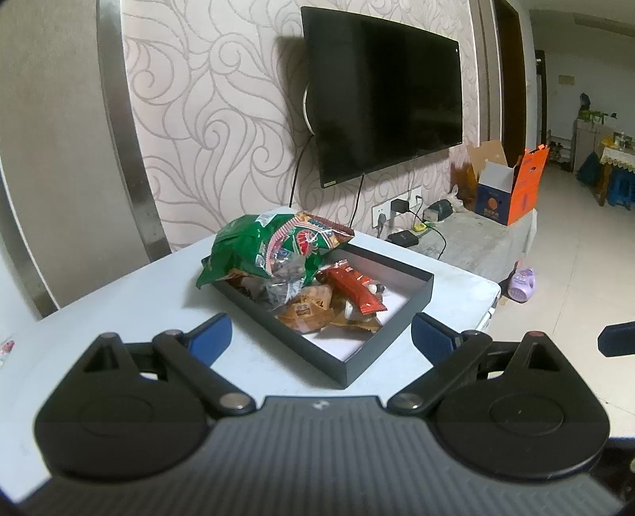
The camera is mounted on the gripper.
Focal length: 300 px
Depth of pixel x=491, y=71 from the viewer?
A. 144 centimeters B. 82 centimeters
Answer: A. 144 centimeters
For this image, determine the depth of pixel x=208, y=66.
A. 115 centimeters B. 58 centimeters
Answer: B. 58 centimeters
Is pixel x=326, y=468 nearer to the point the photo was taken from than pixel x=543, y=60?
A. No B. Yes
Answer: B. Yes
